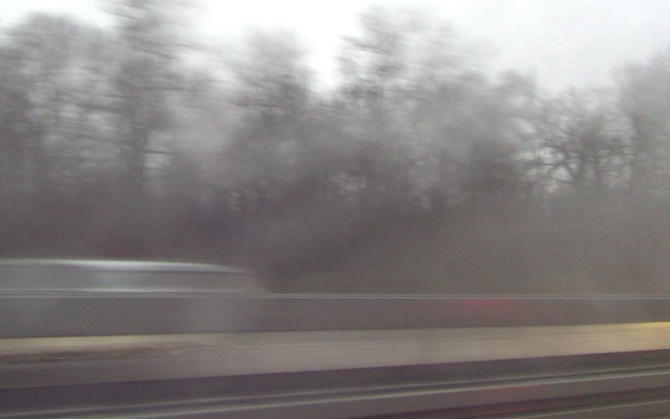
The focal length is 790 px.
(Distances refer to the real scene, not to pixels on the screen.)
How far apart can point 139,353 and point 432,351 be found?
260 cm

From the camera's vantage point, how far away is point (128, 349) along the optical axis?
12.6 ft

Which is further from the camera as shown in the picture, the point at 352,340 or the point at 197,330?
the point at 352,340

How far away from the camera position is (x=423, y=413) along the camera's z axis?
180 inches

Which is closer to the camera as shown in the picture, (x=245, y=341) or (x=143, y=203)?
(x=245, y=341)

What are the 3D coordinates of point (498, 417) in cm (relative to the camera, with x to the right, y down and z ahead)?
(98, 122, 490)

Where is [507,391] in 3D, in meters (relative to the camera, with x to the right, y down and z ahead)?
(1.03, 1.07, 4.93)

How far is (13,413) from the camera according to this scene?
139 inches

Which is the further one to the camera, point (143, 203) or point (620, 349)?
point (143, 203)

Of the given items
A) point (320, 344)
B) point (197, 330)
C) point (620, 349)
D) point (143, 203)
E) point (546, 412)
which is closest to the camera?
point (197, 330)

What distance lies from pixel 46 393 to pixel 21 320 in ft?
2.66

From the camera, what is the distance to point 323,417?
4.09 m

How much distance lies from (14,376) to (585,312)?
3.96 metres

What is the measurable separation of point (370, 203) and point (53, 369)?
146ft

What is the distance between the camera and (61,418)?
3292 mm

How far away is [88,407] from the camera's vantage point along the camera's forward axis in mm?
3594

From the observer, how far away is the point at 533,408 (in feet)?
16.7

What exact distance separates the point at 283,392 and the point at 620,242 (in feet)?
164

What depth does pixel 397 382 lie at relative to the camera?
5058mm

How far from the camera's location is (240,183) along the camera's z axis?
39.5 meters

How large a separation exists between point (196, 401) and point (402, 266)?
1512 inches

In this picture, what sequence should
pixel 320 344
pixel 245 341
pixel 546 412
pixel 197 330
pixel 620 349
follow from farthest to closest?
pixel 620 349
pixel 546 412
pixel 320 344
pixel 245 341
pixel 197 330

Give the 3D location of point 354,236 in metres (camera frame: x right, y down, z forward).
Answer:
(1.06, 1.61, 48.29)
